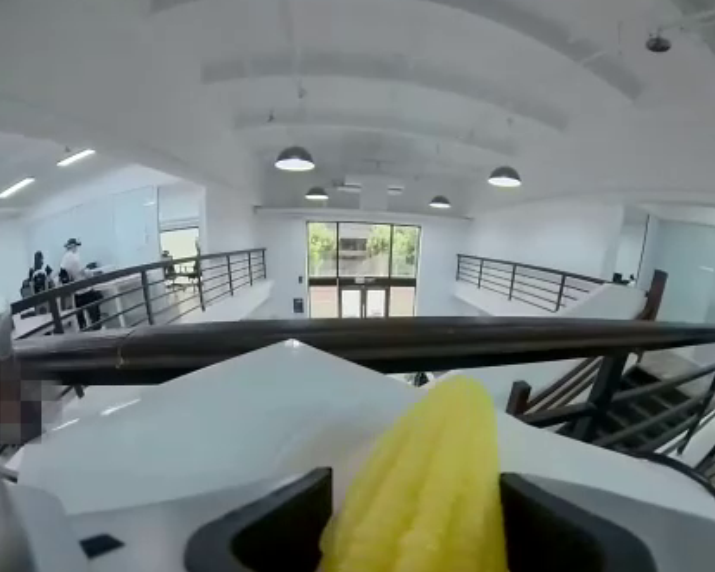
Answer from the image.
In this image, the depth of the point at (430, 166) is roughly 18 feet.
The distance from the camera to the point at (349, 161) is 19 feet.
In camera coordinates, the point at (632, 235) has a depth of 10 feet.
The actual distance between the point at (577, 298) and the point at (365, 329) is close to 15 feet.
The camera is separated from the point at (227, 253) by 15 feet.
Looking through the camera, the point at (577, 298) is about 11 feet away.
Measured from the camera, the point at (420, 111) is 12 feet away.
